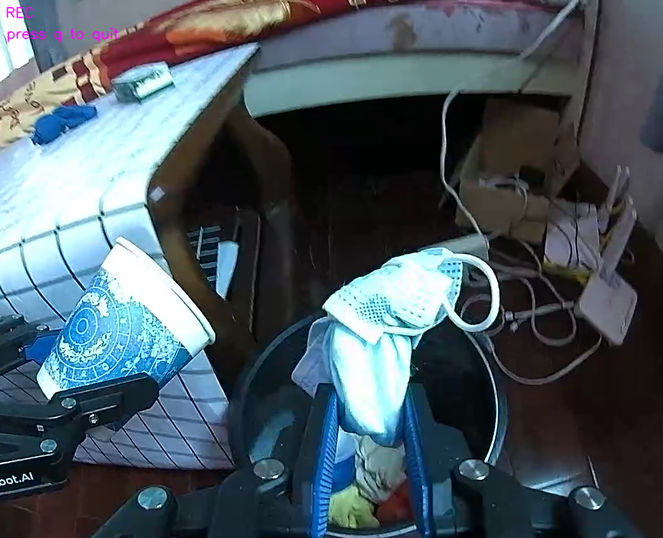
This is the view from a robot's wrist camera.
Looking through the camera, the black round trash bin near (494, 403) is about 278 millimetres away.
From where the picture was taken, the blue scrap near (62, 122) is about 452 millimetres away.
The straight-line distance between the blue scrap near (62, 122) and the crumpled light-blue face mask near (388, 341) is 606 millimetres.
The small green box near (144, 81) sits 415 millimetres from the camera.
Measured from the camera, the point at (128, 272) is 160 millimetres away.
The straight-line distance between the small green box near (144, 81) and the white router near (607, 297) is 806 millimetres.
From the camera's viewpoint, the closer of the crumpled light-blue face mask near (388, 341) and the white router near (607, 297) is the crumpled light-blue face mask.
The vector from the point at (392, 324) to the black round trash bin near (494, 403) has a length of 221 millimetres.
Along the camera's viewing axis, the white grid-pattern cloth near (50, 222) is 231 millimetres out.
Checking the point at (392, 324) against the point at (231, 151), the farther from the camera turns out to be the point at (231, 151).
